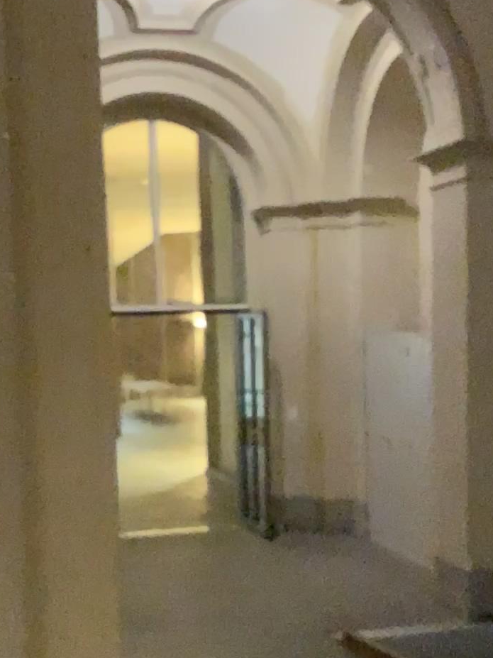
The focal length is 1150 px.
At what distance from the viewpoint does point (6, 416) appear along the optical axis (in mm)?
2010

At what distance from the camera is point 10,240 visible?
207 centimetres

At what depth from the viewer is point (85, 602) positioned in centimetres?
214

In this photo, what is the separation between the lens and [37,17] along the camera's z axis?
2.14m

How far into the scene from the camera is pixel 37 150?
7.03 feet
